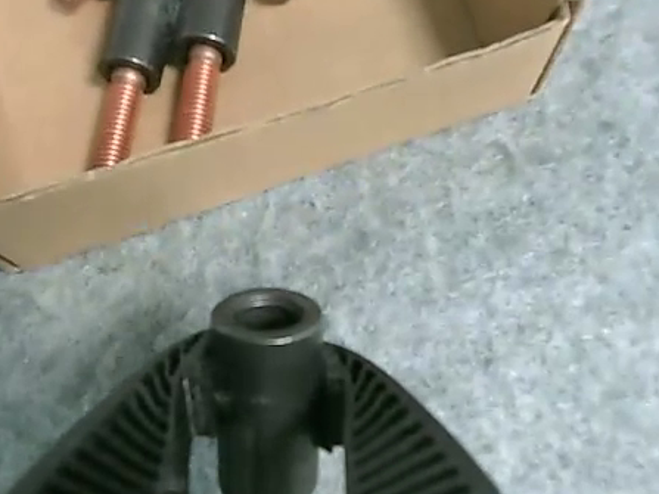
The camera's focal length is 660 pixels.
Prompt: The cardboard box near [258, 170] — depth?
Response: Around 16.5 centimeters

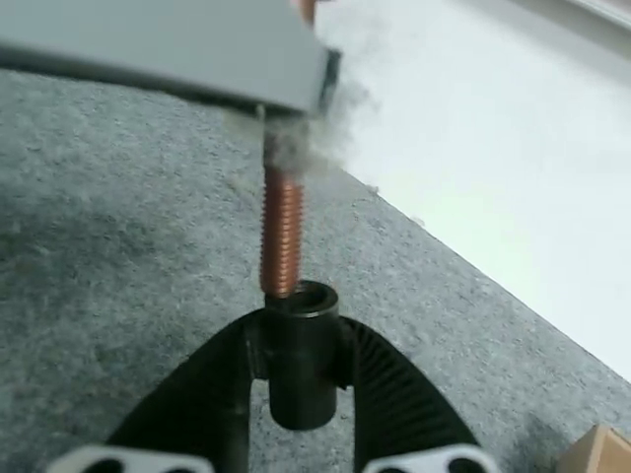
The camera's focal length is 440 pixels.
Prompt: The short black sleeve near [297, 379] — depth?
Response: Around 11.4 centimeters

